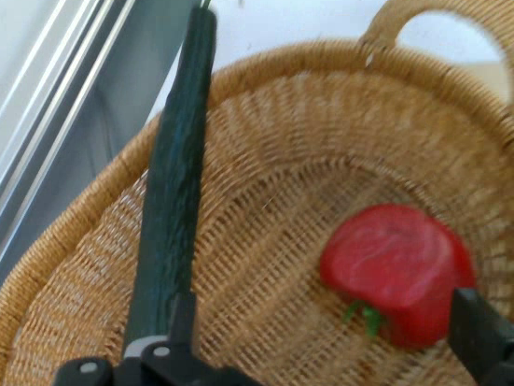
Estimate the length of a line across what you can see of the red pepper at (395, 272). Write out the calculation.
Actual size: about 7.1 cm
Endpoints: (366, 323), (428, 216)
Apparent size = sqrt((428 - 366)^2 + (323 - 216)^2) = 124 px
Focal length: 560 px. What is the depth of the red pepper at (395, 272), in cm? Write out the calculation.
Depth = focal length * actual size / apparent size = 560 * 7.1 / 124 = 32.1 cm
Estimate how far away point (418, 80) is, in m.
0.336
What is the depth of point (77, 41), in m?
0.603
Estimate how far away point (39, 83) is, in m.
0.586
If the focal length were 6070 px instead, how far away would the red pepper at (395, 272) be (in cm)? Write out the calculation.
Depth = focal length * actual size / apparent size = 6070 * 7.1 / 124 = 347.6 cm
